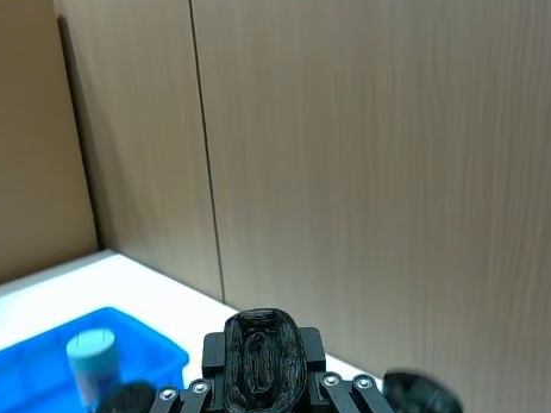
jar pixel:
[95, 370]
